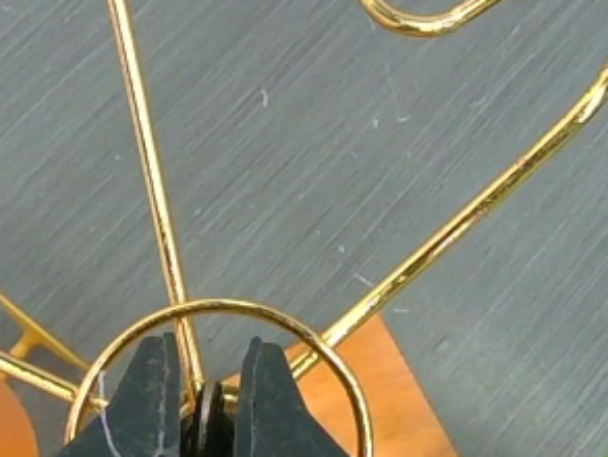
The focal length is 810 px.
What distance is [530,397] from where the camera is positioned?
47.3 centimetres

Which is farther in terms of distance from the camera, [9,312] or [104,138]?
[104,138]

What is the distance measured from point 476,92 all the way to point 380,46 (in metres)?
0.068

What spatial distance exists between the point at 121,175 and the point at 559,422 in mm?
298

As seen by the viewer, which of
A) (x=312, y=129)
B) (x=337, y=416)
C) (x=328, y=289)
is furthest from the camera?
(x=312, y=129)

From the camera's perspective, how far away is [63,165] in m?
0.506

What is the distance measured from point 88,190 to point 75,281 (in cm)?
6.0

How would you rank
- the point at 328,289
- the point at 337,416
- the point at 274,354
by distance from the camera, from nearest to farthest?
the point at 274,354, the point at 337,416, the point at 328,289

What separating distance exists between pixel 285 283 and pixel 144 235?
0.300ft

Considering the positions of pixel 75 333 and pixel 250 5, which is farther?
pixel 250 5

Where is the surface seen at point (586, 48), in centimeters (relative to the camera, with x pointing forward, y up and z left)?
(55.0, 11.5, -18.1)

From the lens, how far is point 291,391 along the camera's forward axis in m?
0.116

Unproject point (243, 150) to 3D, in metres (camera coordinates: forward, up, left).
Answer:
(0.515, 0.049, 0.039)

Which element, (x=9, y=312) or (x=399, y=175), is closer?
(x=9, y=312)

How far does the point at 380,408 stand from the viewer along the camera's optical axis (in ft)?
1.521

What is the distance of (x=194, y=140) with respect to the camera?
1.692ft

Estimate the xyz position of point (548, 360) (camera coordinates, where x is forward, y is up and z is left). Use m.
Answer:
(0.481, -0.076, -0.140)

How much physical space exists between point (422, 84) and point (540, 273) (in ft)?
0.462

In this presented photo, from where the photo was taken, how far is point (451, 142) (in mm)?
524

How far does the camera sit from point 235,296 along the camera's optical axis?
1.587 ft

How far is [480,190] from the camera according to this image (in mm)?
514

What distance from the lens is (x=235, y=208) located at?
502 mm

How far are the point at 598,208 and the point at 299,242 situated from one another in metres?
0.183
